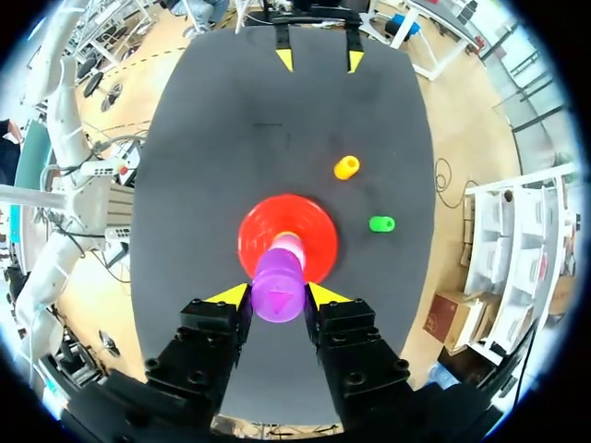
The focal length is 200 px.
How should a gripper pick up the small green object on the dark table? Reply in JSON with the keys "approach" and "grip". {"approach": "come down from above with the jaws open on either side of it", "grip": "close gently across its narrow width so it doesn't roll away"}
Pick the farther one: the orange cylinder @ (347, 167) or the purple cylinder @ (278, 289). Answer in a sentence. Checking the orange cylinder @ (347, 167) against the purple cylinder @ (278, 289), the farther from the camera turns out to be the orange cylinder.
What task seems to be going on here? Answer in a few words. Moving small colourful objects with a gripper
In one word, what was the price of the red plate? Unknown
